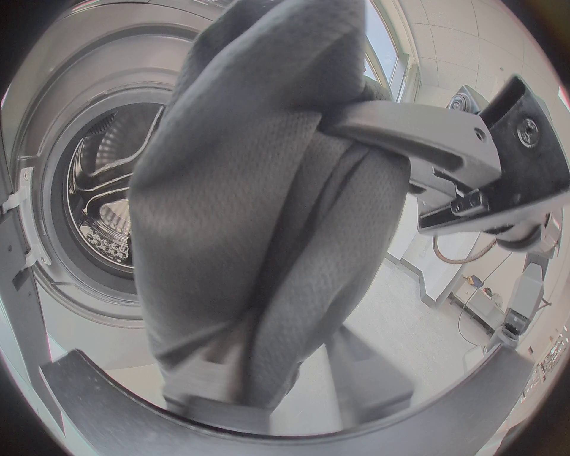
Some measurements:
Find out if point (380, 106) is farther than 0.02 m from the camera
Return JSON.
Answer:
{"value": true}
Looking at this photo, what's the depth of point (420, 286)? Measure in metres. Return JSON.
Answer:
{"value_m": 1.5}
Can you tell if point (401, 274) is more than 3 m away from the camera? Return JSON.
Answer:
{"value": false}
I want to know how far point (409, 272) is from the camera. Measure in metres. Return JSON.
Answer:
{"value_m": 1.9}
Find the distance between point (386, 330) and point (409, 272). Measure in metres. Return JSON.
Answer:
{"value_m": 1.7}
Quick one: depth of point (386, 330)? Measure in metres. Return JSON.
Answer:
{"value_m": 0.7}
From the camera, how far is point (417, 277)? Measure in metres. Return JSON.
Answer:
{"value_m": 1.8}
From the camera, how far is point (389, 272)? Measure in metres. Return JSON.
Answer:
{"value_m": 1.6}
